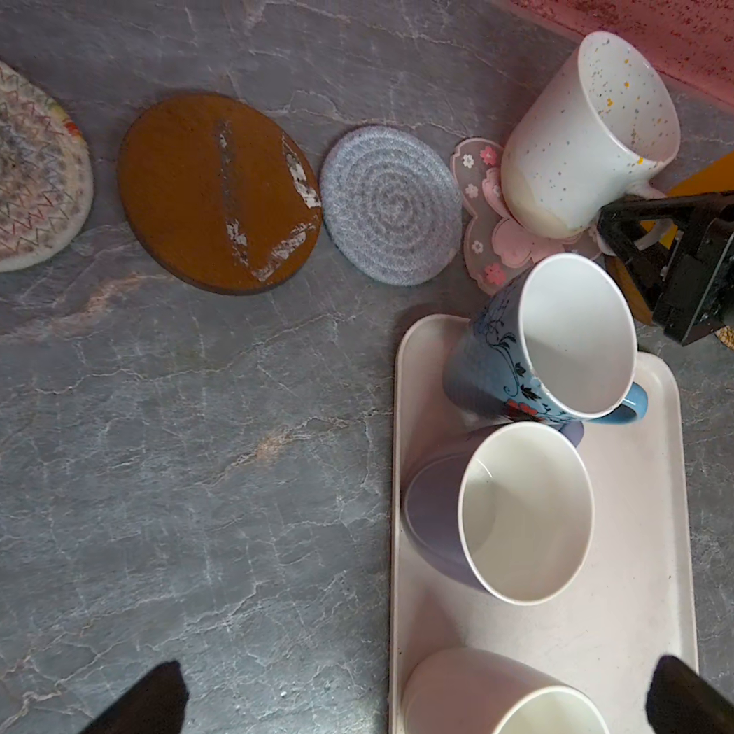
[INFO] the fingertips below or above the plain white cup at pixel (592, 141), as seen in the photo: below
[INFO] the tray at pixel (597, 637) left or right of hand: right
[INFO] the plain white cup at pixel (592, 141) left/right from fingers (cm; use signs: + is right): 10.6
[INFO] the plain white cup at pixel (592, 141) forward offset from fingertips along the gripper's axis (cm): 25.9
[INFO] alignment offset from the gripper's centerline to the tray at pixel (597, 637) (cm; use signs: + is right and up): (13.8, -21.6)
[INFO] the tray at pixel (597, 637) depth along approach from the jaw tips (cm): 18.8
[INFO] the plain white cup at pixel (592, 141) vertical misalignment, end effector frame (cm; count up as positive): 9.8
